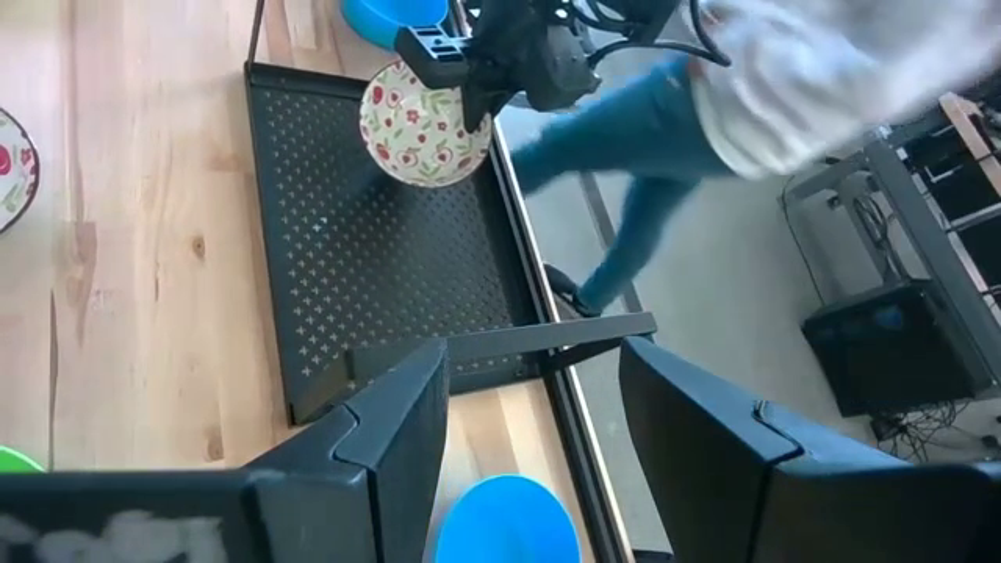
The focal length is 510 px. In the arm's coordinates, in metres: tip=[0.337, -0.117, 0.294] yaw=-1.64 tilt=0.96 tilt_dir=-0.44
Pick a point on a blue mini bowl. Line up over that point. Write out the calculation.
Blue mini bowl: at (501, 524)
Spot straight below the gripper: (309, 500)
Gap right in the image ≈ 0.143 m
Gap up in the image ≈ -0.011 m
Image right, in the arm's axes = (cos(yaw), sin(yaw)) = (cos(-1.64), sin(-1.64)) = (-0.069, -0.998)
Image up, in the arm's axes = (-sin(yaw), cos(yaw)) = (0.998, -0.069)
Move = gap right × image right + gap up × image up = 0.143 × (-0.069, -0.998) + (-0.011) × (0.998, -0.069) = (-0.021, -0.142) m
Goal = tip + move = (0.337, -0.117) + (-0.021, -0.142) = (0.316, -0.259) m
Length of the move = √((-0.021)² + (-0.142)²) = 0.144 m
Lined up before the move (within 0.02 m)? 0.144 ≥ 0.02, so no
